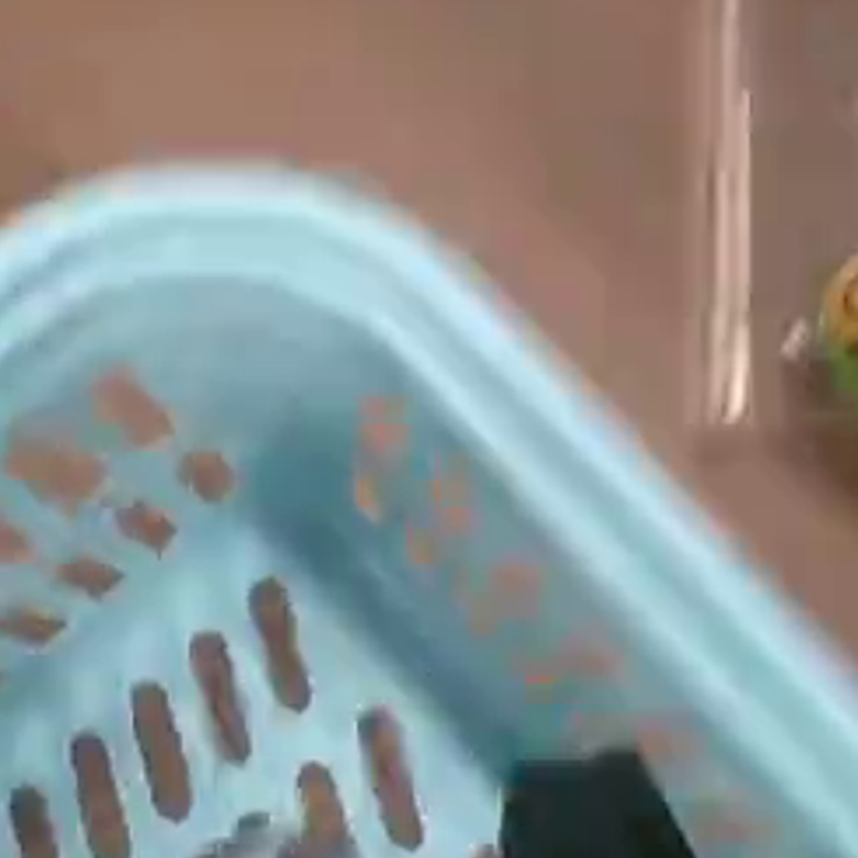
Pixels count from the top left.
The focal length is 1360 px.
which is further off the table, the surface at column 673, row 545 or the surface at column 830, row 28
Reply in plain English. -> The one that's higher is the surface at column 673, row 545.
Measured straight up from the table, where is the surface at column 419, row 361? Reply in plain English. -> The surface at column 419, row 361 is 17.9 cm above the table.
